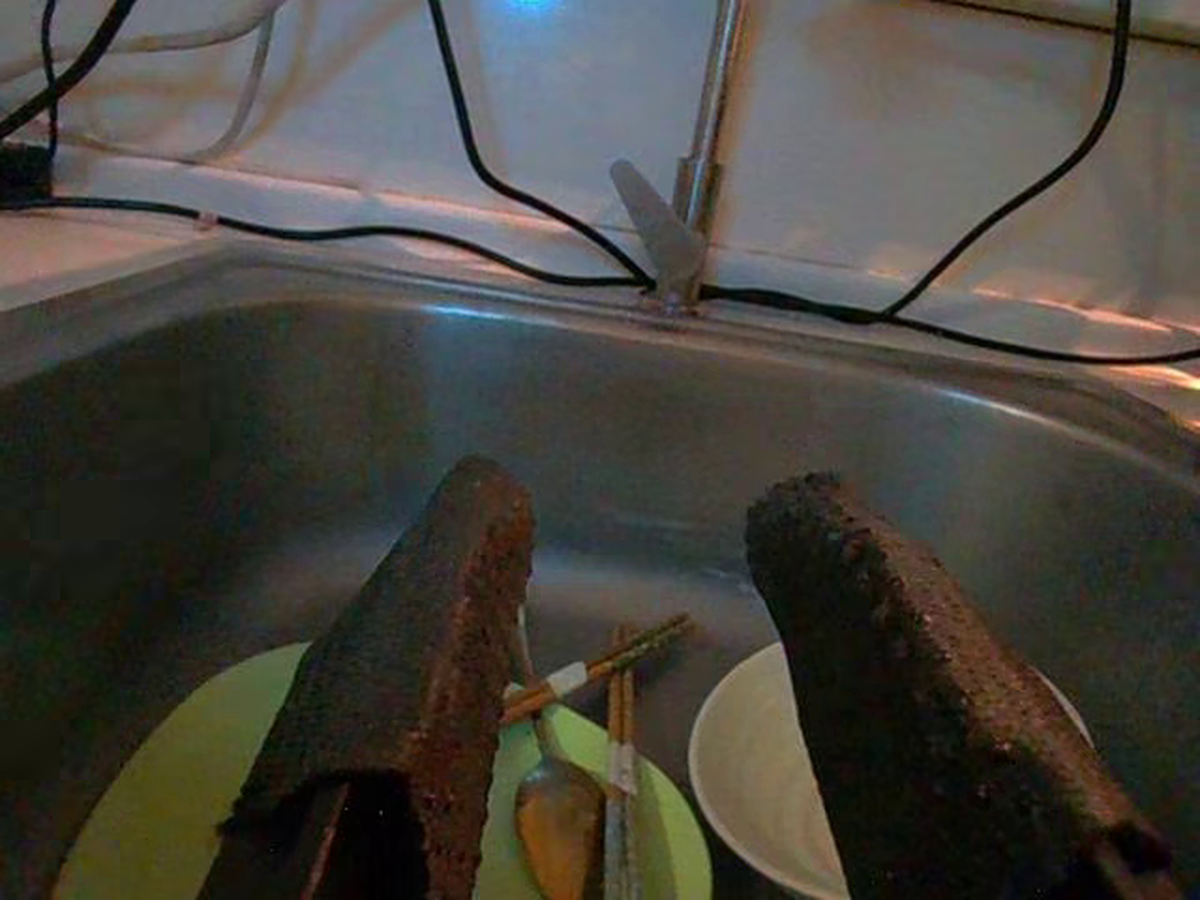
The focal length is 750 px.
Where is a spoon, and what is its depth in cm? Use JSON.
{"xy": [559, 797], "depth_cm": 33.4}
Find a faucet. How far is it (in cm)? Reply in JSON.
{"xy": [677, 229], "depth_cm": 41.7}
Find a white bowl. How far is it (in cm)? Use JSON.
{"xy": [747, 758], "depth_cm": 35.9}
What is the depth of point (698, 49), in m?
0.45
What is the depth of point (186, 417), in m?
0.34
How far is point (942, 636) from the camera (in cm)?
6.7
